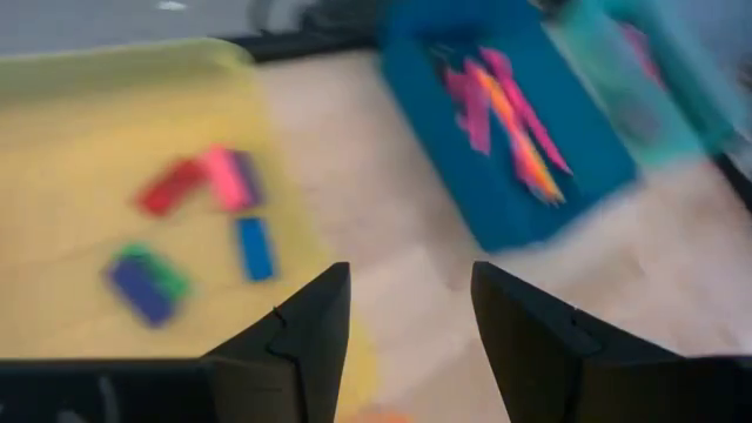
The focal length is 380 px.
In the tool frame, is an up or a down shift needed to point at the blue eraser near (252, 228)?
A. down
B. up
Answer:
A.
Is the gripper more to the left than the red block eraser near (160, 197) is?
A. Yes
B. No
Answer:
B.
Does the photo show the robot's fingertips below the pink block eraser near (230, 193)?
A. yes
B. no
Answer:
A.
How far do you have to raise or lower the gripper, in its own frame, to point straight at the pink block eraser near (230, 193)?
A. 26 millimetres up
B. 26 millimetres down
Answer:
B.
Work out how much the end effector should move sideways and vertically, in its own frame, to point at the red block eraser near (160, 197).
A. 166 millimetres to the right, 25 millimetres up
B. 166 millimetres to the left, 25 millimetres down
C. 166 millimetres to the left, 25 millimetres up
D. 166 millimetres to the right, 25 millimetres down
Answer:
B.
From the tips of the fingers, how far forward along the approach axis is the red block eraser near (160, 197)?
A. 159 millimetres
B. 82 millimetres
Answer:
A.
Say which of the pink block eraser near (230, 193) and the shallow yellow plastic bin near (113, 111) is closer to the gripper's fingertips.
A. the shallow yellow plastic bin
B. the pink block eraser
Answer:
B.
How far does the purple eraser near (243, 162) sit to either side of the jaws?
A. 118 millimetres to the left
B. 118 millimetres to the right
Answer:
A.
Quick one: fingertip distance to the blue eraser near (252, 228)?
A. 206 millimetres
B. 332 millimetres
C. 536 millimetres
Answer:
A.
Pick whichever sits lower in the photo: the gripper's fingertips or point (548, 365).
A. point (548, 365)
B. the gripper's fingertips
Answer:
A.
